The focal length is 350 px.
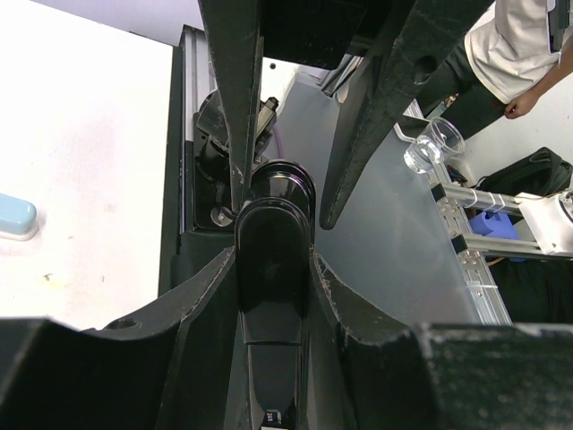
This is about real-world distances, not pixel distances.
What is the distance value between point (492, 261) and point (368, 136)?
2.894ft

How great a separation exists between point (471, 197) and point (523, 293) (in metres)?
0.30

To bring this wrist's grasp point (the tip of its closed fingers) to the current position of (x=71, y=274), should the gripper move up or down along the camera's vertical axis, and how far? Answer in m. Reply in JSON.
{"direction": "down", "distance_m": 0.040}

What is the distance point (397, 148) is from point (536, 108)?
5.934 ft

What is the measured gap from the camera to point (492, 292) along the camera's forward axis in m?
0.66

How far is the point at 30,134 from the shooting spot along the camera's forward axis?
1.344 feet

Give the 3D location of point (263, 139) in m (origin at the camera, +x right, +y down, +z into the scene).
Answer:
(-0.024, -0.091, 0.403)

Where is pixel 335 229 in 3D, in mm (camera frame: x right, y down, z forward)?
(80, 17, 561)

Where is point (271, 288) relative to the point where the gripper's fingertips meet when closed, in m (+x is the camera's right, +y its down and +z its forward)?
(0.001, 0.003, -0.050)

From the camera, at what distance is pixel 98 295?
0.36 metres

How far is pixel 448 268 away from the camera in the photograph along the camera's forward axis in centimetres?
64.3

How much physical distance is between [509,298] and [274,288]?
3.080ft

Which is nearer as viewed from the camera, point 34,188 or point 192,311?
point 192,311

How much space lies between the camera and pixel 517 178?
1.87 m

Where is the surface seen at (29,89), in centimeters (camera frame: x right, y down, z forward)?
(-32.1, -16.3, 43.8)

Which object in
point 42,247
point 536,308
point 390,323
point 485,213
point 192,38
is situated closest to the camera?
point 390,323

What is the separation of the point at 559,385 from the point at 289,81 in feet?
1.26

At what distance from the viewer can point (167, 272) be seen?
0.41 meters

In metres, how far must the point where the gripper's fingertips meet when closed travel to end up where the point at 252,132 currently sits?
0.05

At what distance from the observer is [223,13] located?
10.8 cm

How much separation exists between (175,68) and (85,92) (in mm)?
157

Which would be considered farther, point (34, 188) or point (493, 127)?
point (493, 127)

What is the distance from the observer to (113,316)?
357 millimetres

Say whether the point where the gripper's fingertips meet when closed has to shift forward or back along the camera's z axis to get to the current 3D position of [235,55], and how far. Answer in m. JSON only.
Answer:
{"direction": "back", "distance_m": 0.032}

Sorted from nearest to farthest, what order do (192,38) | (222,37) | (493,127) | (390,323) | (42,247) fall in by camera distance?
(390,323) → (222,37) → (42,247) → (192,38) → (493,127)

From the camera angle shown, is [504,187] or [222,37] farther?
[504,187]

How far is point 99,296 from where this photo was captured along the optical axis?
36.1cm
